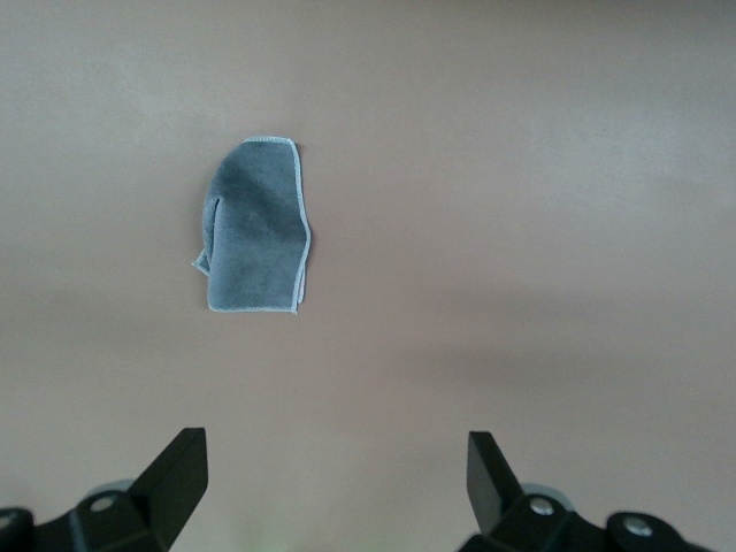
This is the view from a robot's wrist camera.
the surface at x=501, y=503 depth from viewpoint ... 4.4 in
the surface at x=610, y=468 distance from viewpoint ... 25.5 in
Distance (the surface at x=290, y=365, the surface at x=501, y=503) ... 20.1 in
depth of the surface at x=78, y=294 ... 22.4 in
